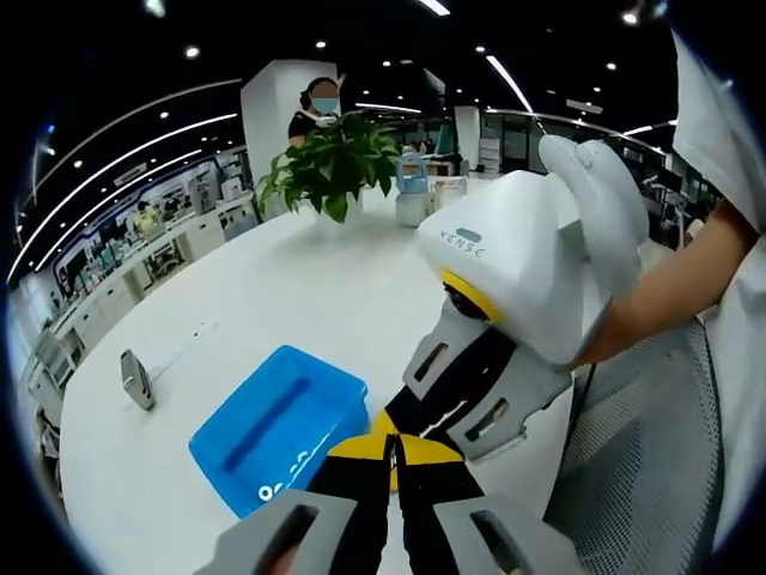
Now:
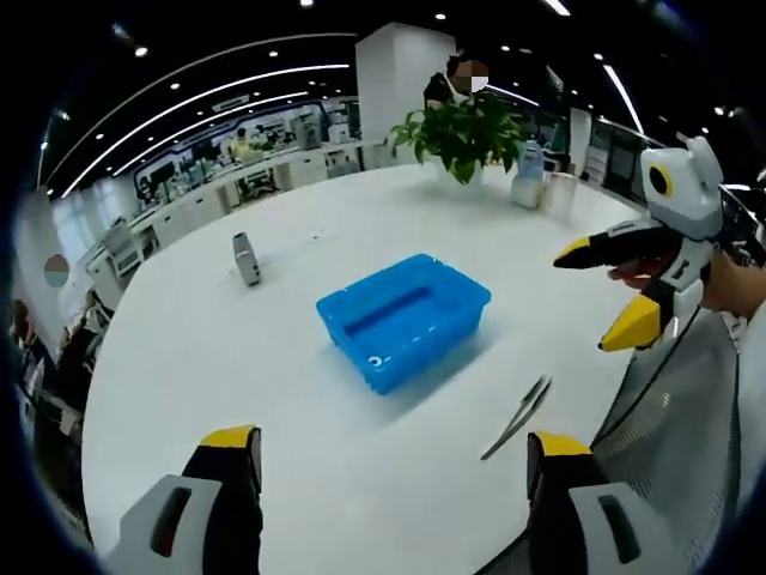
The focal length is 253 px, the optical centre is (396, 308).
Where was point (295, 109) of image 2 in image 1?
[191, 170]
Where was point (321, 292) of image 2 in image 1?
[206, 407]
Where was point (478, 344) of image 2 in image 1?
hidden
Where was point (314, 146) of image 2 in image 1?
[209, 208]
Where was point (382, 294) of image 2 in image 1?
[255, 406]
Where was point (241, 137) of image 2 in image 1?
[141, 210]
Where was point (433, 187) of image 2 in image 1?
[315, 232]
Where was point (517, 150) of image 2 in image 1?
[394, 167]
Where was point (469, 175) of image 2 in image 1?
[344, 211]
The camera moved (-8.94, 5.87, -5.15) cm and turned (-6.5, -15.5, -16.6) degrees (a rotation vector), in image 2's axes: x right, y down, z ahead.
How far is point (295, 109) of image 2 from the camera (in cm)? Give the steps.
Match in image 1: (191, 170)
Lens distortion: too large to triangulate
Depth by eye ≈ 377.4 cm
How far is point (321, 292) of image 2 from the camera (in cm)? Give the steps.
Match in image 1: (206, 407)
Lens distortion: too large to triangulate
Depth by eye ≈ 38.1 cm
